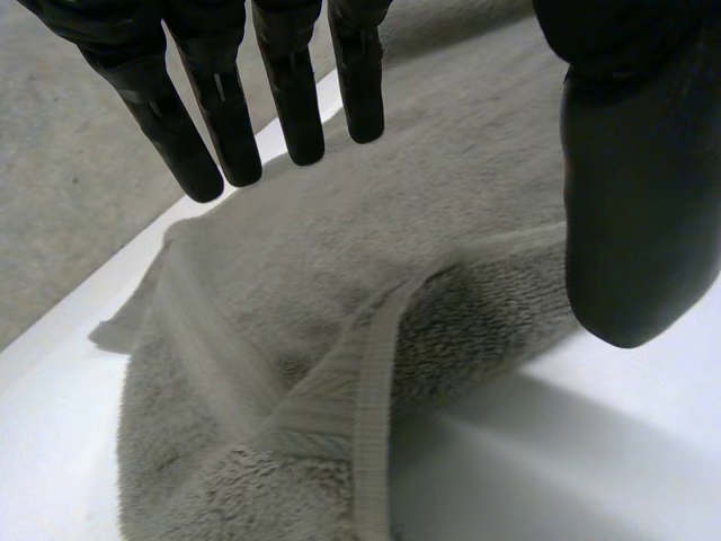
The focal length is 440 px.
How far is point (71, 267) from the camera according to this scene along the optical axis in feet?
1.906

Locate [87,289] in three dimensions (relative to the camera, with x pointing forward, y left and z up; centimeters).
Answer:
(55.7, 34.8, -1.9)

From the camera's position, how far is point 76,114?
55.1 centimetres

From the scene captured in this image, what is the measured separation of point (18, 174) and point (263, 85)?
347mm

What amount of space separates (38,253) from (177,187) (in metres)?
0.192

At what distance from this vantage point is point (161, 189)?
24.65 inches

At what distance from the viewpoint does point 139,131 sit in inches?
23.42

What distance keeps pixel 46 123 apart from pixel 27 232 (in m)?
0.137

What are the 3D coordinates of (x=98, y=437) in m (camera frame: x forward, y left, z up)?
(0.272, 0.163, -0.102)

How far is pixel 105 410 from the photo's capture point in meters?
0.292

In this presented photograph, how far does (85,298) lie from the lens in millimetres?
533

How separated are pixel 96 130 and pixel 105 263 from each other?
175mm

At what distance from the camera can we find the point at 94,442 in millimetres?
271

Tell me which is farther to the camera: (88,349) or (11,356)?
(11,356)

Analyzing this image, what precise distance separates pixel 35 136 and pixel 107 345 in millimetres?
337

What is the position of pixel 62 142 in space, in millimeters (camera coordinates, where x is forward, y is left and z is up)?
(549, 375, 165)

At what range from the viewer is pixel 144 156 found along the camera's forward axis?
60.5 cm

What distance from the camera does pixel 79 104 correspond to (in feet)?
1.808

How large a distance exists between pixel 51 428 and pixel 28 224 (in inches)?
13.66

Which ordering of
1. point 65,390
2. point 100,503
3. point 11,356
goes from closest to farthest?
point 100,503
point 65,390
point 11,356

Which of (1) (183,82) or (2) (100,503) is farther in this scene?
(1) (183,82)

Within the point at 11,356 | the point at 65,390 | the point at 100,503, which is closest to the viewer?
the point at 100,503
